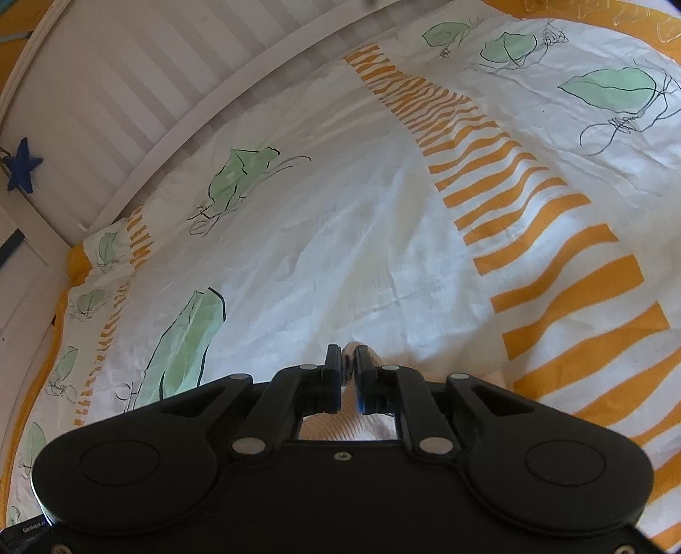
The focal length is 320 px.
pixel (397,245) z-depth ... 10.0 inches.
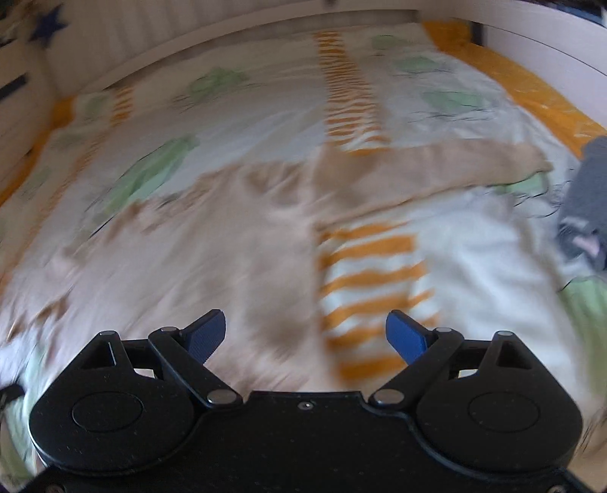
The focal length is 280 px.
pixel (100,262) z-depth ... 12.5 inches.
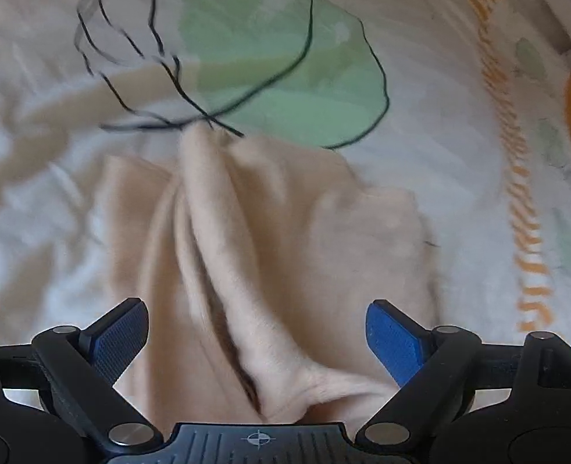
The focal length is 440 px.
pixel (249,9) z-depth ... 13.5 inches.
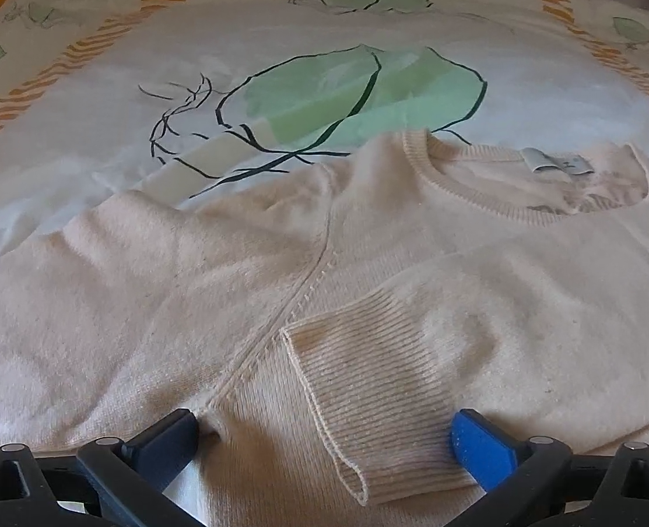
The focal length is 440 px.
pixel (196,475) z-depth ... 4.6 inches.
